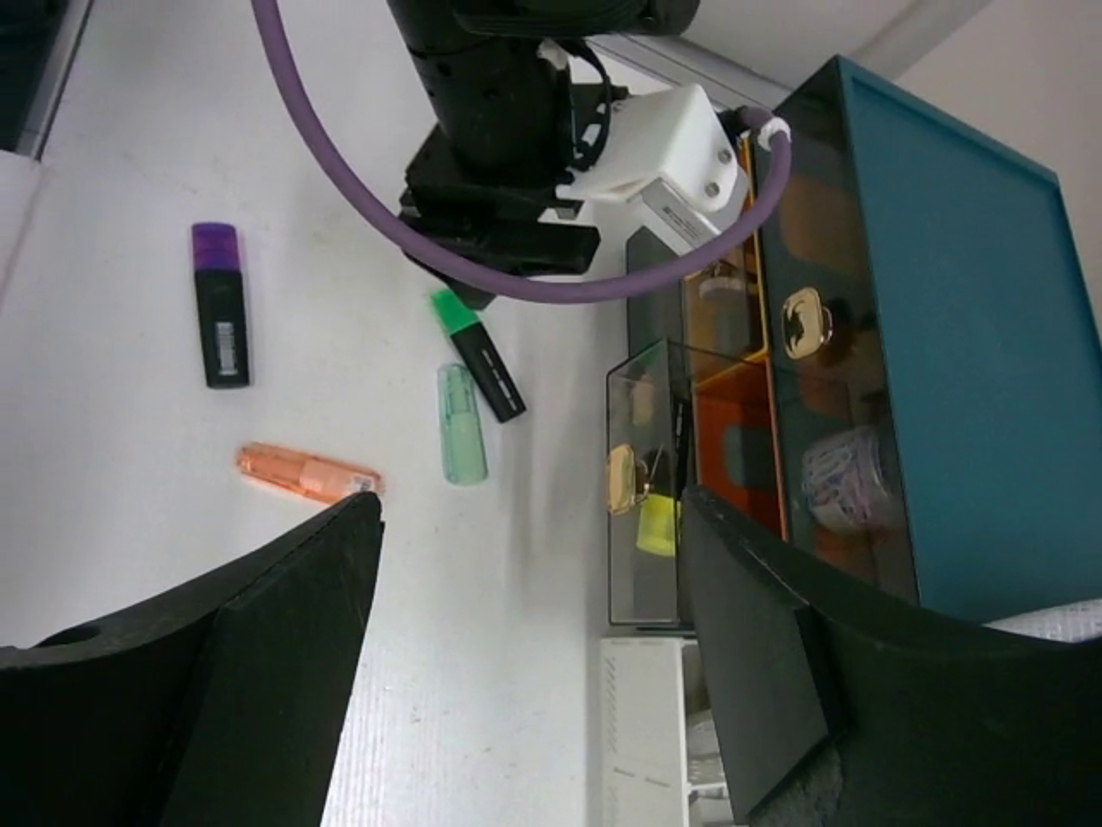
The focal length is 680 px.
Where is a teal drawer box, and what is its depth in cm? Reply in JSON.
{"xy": [927, 233], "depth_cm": 39.3}
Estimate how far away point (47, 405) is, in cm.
36.4
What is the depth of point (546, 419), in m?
0.509
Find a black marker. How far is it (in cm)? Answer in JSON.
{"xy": [219, 285], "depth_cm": 41.0}
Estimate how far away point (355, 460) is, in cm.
43.4
